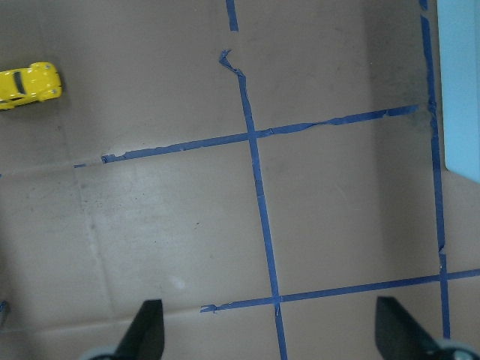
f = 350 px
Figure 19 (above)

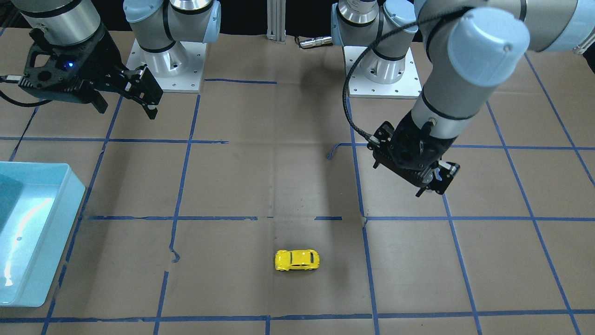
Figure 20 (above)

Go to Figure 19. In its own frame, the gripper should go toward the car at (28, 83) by 0.285 m to the left and 0.154 m up.
